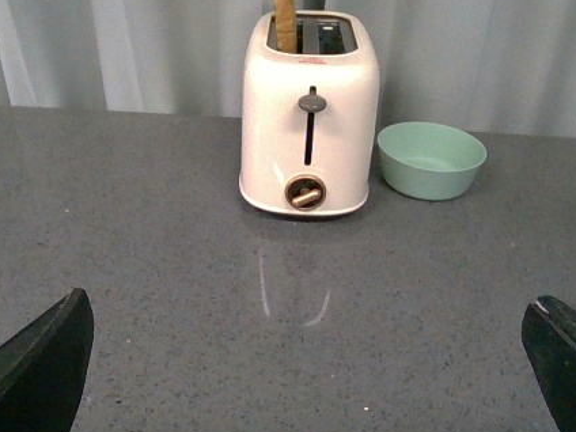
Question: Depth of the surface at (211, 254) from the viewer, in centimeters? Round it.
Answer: About 51 centimeters

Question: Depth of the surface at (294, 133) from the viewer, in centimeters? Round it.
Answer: About 50 centimeters

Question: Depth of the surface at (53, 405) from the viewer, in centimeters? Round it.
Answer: About 8 centimeters

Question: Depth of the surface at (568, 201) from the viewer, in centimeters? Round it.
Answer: About 62 centimeters

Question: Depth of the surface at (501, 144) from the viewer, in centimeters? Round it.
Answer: About 75 centimeters

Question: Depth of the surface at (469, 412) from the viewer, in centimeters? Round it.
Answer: About 38 centimeters

